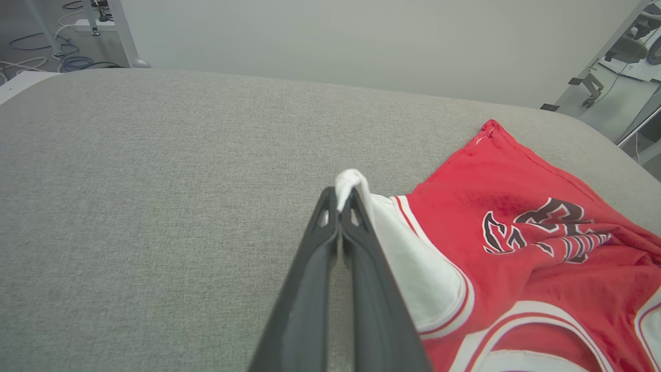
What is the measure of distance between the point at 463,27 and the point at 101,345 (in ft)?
2.548

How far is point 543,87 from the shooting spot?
2.312 feet

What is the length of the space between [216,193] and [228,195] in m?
0.011

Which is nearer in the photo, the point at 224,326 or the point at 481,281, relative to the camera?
the point at 224,326

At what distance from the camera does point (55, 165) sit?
22.4cm

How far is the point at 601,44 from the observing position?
0.611 m

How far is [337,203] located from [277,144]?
0.686 ft

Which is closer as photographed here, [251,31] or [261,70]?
[251,31]

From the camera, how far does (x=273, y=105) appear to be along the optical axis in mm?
343

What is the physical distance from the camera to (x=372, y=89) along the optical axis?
1.475 feet

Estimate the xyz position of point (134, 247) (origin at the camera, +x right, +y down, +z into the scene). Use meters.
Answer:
(-0.149, 0.054, 0.187)

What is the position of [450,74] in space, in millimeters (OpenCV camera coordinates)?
(323, -274, 666)

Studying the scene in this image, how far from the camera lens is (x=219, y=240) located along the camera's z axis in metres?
0.202

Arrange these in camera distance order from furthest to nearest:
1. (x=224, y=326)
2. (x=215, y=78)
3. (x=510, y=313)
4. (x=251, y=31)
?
(x=251, y=31), (x=215, y=78), (x=510, y=313), (x=224, y=326)

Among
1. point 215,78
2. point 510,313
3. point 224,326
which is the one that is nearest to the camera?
point 224,326

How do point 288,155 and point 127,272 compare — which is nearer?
point 127,272

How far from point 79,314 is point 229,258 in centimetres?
9.9

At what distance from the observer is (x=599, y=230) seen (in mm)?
255

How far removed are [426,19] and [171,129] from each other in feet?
1.894

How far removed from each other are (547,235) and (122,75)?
57.0 centimetres

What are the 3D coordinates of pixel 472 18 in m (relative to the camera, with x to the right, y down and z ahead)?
(0.328, -0.365, 0.565)

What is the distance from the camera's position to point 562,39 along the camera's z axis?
60.2 centimetres

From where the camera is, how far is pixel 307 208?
9.22 inches
